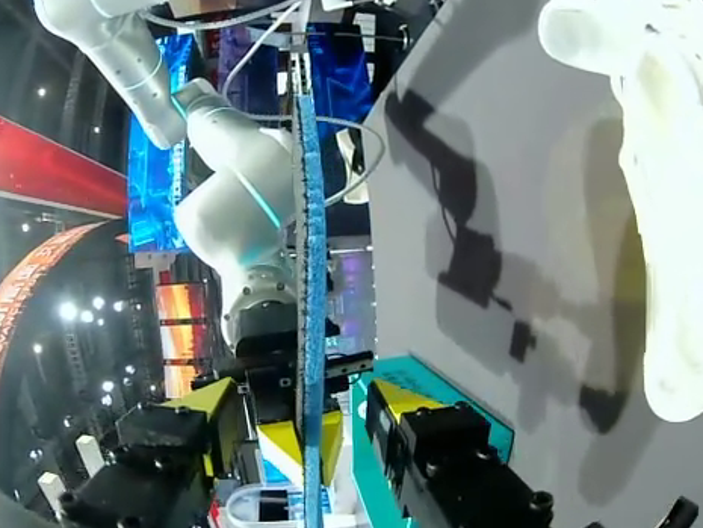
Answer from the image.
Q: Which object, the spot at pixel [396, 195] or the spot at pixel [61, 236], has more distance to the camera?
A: The spot at pixel [61, 236], it's more distant.
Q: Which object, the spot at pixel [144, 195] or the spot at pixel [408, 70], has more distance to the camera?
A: The spot at pixel [144, 195], it's more distant.
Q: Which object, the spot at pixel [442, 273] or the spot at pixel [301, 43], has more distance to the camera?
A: The spot at pixel [301, 43], it's more distant.
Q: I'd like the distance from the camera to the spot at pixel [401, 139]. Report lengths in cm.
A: That's 63.1 cm.
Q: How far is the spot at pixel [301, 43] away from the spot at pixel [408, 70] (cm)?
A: It comes to 210.5 cm.
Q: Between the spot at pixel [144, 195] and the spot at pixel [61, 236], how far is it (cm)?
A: Around 319.2 cm.
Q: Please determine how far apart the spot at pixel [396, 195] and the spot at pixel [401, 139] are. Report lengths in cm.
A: About 12.9 cm, straight-line.
